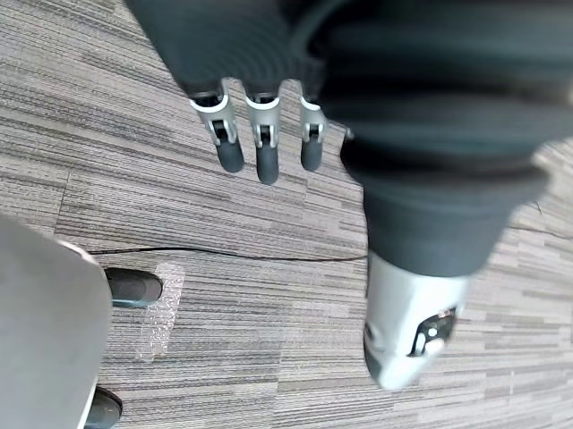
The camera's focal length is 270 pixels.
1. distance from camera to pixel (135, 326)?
Around 52.1cm.
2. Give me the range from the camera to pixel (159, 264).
I'd say 54.1cm.
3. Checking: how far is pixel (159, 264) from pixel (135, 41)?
Close to 45.1cm.
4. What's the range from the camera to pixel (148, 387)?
52.3cm.
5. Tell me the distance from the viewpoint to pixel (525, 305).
Its depth is about 111.1cm.
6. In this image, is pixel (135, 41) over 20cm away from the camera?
yes
